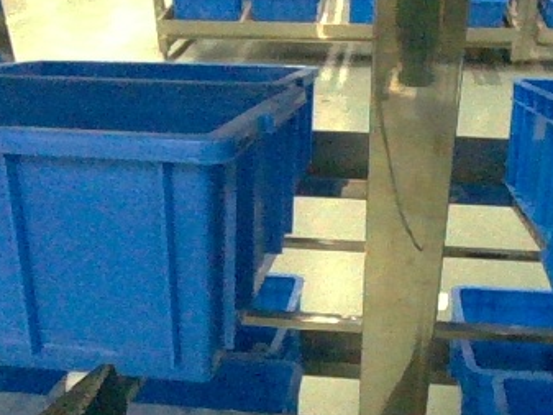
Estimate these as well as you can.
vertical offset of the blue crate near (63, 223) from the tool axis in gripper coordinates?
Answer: 14.0 cm down
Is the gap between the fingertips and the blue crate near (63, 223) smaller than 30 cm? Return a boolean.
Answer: false
